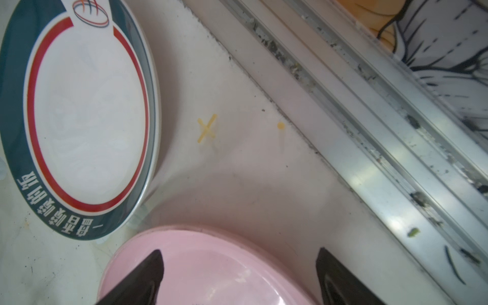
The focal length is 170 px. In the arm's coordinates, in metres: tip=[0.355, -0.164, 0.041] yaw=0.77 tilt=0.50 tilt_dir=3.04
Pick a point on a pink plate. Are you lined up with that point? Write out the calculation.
Pink plate: at (216, 271)
Going straight down, the gripper lands at: (255, 228)
Offset right in the image ≈ -0.033 m
Offset up in the image ≈ -0.040 m
Image right, in the arm's axes = (cos(yaw), sin(yaw)) = (cos(0.77), sin(0.77)) = (0.718, 0.696)
Image up, in the arm's axes = (-sin(yaw), cos(yaw)) = (-0.696, 0.718)
Move = offset right × image right + offset up × image up = -0.033 × (0.718, 0.696) + (-0.040) × (-0.696, 0.718) = (0.004, -0.052) m
New position = tip + move = (0.355, -0.164) + (0.004, -0.052) = (0.359, -0.216) m
Distance to move = √(0.004² + (-0.052)²) = 0.052 m
Lined up (within 0.02 m)? 0.052 ≥ 0.02, so no
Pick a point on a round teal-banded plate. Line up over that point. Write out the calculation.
Round teal-banded plate: at (80, 91)
Going straight down, the gripper lands at: (255, 228)
Offset right in the image ≈ -0.171 m
Offset up in the image ≈ 0.104 m
Image right, in the arm's axes = (cos(yaw), sin(yaw)) = (cos(0.77), sin(0.77)) = (0.718, 0.696)
Image up, in the arm's axes = (-sin(yaw), cos(yaw)) = (-0.696, 0.718)
Move = offset right × image right + offset up × image up = -0.171 × (0.718, 0.696) + 0.104 × (-0.696, 0.718) = (-0.195, -0.044) m
New position = tip + move = (0.355, -0.164) + (-0.195, -0.044) = (0.160, -0.208) m
Distance to move = √((-0.195)² + (-0.044)²) = 0.200 m
Lined up to begin with (within 0.02 m)? 0.200 ≥ 0.02, so no
